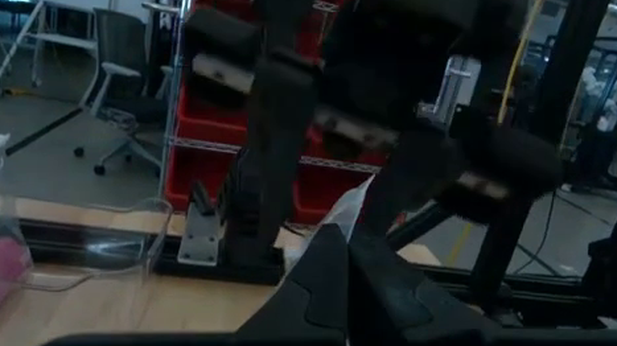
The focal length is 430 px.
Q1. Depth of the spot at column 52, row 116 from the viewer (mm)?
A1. Roughly 3660 mm from the viewpoint.

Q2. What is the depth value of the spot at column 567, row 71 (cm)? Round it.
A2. Its depth is about 54 cm.

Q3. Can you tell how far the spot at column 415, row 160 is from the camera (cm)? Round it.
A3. It's 19 cm away.

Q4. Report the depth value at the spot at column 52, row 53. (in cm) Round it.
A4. It's 425 cm away.

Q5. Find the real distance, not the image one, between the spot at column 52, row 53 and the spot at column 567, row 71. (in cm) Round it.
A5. Looks like 484 cm.

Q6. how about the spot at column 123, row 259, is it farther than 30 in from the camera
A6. no

